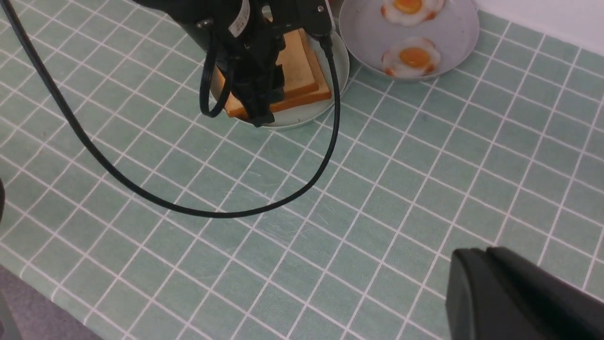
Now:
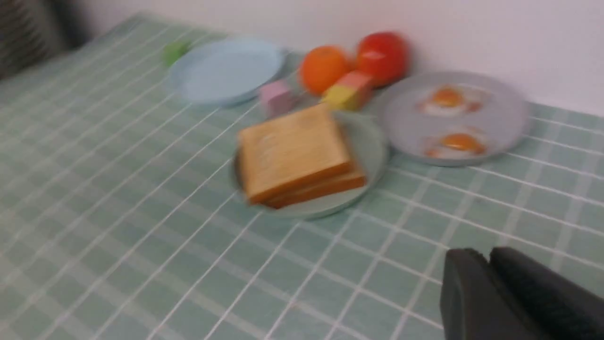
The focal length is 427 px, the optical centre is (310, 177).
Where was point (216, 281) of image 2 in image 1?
[206, 185]
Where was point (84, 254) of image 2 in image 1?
[82, 157]
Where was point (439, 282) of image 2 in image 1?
[384, 189]
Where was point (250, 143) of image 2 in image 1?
hidden
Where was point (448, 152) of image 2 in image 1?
[404, 68]
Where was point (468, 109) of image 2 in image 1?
[425, 17]
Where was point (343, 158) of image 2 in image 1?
[313, 80]
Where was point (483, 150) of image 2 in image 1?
[434, 67]
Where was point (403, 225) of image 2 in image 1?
[360, 138]
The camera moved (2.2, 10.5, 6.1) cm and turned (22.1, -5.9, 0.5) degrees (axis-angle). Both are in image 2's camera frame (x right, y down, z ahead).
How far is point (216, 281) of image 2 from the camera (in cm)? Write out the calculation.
In image 1: (206, 185)
Lens distortion: small
With the camera's turn undone = (206, 185) rotated by (-22.1, 5.9, -0.5) degrees = (246, 359)
Parallax in y = 359 − 281 = 78 px
Pixels from centre = 359 − 177 = 182 px
Depth = (focal length × move down − pixels from centre × move ahead) ÷ parallax = (427 × 10.5 − 182 × 6.1) ÷ 78 = (4483.5 − 1110.2) ÷ 78 = 3373.3 ÷ 78 = 43.2 cm
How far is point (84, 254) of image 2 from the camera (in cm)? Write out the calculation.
In image 1: (82, 157)
Lens distortion: small
With the camera's turn undone = (82, 157) rotated by (-22.1, 5.9, -0.5) degrees = (125, 326)
Parallax in y = 326 − 254 = 72 px
Pixels from centre = 326 − 177 = 149 px
Depth = (focal length × move down − pixels from centre × move ahead) ÷ parallax = (427 × 10.5 − 149 × 6.1) ÷ 72 = (4483.5 − 908.9) ÷ 72 = 3574.6 ÷ 72 = 49.6 cm
